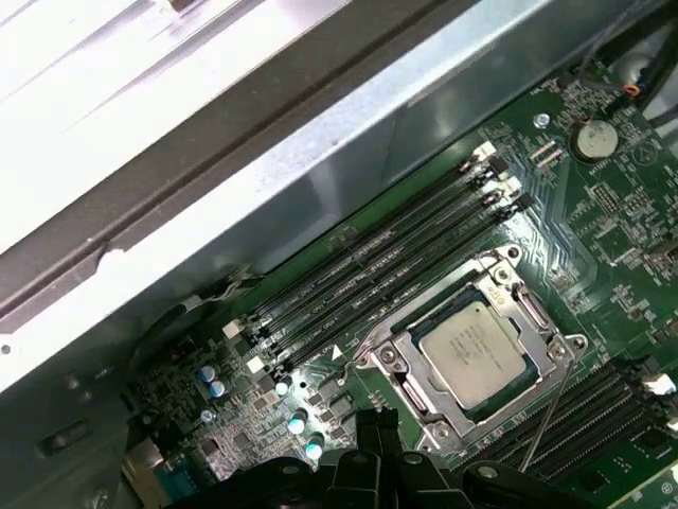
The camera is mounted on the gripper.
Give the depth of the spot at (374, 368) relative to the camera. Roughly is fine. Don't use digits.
Two hundred fourteen millimetres.

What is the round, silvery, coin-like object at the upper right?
A coin cell battery

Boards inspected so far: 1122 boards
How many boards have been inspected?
1122 boards

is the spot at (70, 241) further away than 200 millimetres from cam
Nope.

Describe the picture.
A black gripper is over a computer motherboard with a processor in its socket and memory slots on both sides, inside a metal case.

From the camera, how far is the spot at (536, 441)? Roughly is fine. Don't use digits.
Two hundred six millimetres.

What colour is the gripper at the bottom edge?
Black

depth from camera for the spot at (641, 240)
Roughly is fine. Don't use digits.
Two hundred ten millimetres.

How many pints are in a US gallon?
8 pints

